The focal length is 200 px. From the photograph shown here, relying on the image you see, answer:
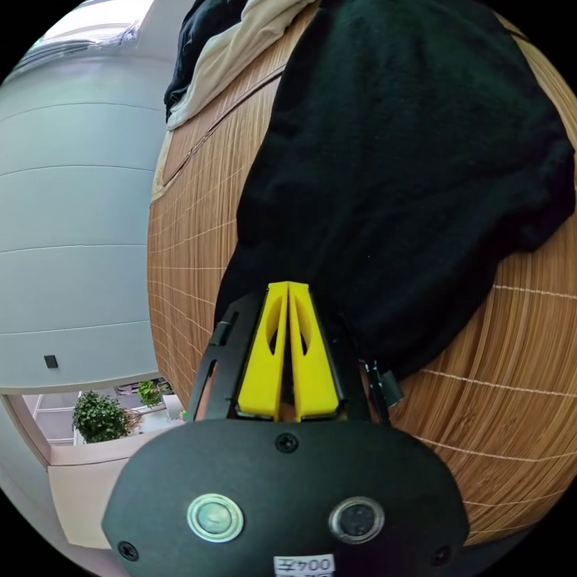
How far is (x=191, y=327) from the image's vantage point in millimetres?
493

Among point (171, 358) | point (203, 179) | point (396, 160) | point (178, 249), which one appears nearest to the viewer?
point (396, 160)

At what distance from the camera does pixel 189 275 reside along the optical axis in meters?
0.48

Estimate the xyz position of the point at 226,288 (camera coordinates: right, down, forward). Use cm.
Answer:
(-9.4, 0.1, 29.2)

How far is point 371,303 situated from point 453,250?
0.07 m

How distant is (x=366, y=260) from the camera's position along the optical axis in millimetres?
150

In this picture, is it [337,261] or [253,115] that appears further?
[253,115]

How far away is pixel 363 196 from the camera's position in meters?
0.14

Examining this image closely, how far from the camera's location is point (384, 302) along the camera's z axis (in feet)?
0.45

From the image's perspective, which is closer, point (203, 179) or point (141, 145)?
point (203, 179)

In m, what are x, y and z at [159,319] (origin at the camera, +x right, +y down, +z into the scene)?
(-0.610, 0.147, 0.814)

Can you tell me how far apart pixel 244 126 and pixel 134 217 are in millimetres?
1632

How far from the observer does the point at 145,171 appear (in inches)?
50.30

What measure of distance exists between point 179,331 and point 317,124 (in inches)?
26.37

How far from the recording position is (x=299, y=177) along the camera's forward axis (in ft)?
0.61

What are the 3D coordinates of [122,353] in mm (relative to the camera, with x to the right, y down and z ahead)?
(-1484, 584, 1340)

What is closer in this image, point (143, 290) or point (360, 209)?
point (360, 209)

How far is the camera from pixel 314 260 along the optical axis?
0.19m

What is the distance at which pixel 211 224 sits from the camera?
366 mm

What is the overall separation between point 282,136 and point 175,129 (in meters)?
0.98

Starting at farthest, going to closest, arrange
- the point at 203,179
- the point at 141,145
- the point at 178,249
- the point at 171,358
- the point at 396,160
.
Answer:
1. the point at 141,145
2. the point at 171,358
3. the point at 178,249
4. the point at 203,179
5. the point at 396,160

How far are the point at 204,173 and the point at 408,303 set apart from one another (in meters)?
0.48
